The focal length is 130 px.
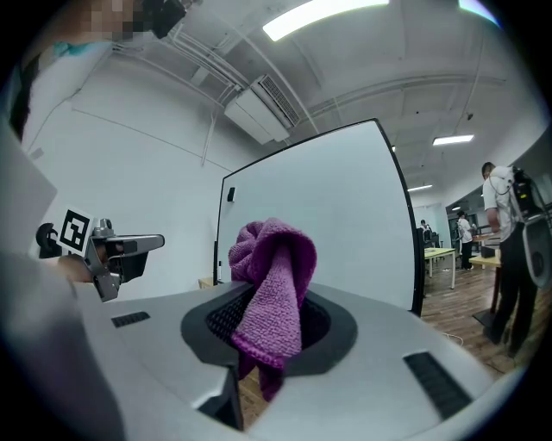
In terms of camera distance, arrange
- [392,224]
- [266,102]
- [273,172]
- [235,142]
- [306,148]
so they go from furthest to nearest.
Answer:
[235,142], [266,102], [273,172], [306,148], [392,224]

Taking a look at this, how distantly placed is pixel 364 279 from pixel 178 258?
56.61 inches

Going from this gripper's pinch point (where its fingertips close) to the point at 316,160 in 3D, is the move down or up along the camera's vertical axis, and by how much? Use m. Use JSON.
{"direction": "up", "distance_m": 0.344}

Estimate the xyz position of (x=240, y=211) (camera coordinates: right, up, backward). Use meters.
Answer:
(-0.240, 0.035, -0.899)

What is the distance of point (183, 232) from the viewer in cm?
114.7

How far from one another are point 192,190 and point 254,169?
2.776 ft

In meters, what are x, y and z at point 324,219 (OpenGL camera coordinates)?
(0.224, -0.013, -0.556)

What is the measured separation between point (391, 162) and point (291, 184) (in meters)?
0.49

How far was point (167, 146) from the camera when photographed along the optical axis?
3.521ft

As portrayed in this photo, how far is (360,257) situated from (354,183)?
1.018 feet

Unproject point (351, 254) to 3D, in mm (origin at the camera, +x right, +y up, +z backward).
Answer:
(306, -152, -462)

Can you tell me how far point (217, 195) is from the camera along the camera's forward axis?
1.54m

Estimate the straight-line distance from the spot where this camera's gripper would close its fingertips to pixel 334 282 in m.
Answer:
0.50

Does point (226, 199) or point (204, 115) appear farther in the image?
point (204, 115)

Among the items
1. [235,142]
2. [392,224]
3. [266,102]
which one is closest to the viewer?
[392,224]

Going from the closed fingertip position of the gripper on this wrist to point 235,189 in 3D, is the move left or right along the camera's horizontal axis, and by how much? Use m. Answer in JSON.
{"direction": "left", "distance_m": 0.292}

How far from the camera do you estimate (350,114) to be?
2050 millimetres

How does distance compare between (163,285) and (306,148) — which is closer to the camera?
(306,148)

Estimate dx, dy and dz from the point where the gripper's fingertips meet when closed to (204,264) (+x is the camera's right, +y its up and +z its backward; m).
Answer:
(-0.743, -0.473, -1.159)

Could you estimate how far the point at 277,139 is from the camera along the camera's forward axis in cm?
202.7

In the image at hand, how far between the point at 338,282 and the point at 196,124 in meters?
2.16

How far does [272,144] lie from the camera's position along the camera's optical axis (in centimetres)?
264.0

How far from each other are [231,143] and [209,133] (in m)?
0.44

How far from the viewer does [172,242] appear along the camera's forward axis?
104.0cm

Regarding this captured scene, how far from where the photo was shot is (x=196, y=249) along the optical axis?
1225 millimetres

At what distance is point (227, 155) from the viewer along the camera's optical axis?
1.74 metres

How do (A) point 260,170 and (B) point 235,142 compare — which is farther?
(B) point 235,142
